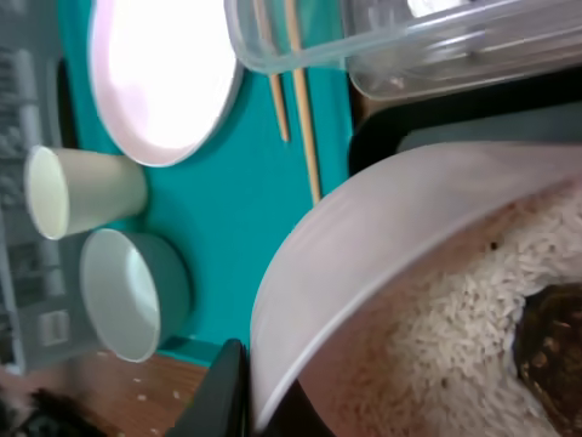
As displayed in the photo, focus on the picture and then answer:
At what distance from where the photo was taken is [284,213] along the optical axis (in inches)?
10.94

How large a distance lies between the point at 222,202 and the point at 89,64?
219mm

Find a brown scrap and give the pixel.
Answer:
[575, 346]

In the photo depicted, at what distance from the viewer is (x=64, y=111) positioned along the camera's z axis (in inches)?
15.04

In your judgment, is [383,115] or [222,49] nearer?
[383,115]

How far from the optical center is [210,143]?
30.8cm

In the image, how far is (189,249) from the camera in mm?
341

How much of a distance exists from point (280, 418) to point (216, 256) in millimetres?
271

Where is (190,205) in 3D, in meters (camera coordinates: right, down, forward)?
(-0.087, -0.011, 0.332)

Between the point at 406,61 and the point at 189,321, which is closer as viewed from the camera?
the point at 406,61

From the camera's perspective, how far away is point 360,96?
0.232 metres

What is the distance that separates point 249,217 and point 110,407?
356 mm

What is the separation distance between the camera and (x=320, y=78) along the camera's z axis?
0.244 metres

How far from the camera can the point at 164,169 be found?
344mm

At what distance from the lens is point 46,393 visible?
1.903 feet

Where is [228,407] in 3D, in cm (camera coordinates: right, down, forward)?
(-1.0, 3.0, 6.2)

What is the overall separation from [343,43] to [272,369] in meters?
0.115

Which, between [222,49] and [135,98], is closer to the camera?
[222,49]
